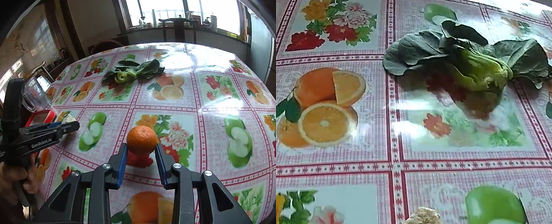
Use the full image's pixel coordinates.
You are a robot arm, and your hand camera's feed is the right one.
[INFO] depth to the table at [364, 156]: 16 centimetres
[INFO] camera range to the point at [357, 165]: 16 centimetres
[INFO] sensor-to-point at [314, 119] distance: 18 centimetres
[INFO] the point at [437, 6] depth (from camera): 30 centimetres
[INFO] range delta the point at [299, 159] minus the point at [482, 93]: -7 centimetres
